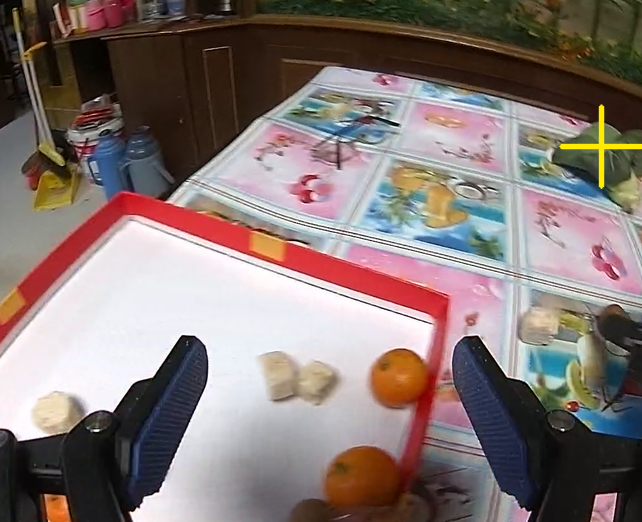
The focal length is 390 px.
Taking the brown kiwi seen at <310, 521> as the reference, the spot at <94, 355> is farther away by 67 mm.
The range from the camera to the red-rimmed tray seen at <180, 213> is 278 mm.
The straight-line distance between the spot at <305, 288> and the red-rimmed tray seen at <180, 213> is 109 mm.
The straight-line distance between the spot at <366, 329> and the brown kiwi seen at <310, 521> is 124 mm.
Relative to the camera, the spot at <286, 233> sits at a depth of 318 mm.
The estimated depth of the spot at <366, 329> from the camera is 241 mm.
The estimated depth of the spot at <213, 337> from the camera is 231 mm.
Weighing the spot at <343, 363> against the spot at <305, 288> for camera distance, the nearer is the spot at <343, 363>.
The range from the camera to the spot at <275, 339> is 233 mm.
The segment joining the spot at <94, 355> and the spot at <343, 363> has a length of 153 mm.
